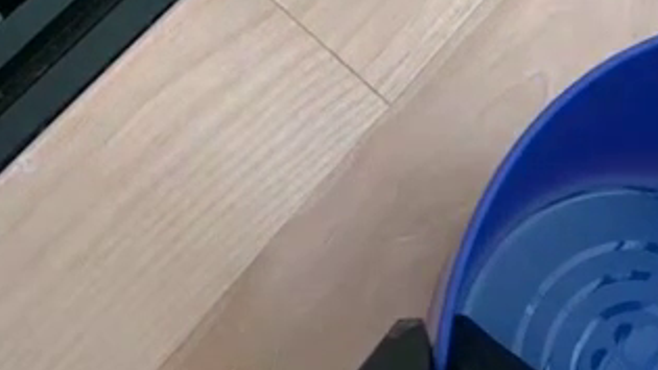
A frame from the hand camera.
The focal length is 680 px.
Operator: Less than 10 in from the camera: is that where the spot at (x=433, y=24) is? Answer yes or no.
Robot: Yes
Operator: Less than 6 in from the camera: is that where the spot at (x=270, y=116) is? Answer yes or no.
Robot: Yes
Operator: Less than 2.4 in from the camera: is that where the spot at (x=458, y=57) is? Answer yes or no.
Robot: No
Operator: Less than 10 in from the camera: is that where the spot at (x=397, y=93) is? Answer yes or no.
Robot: Yes
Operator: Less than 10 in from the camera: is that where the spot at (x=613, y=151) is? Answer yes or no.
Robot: Yes
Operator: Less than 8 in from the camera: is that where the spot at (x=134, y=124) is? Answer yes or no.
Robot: Yes
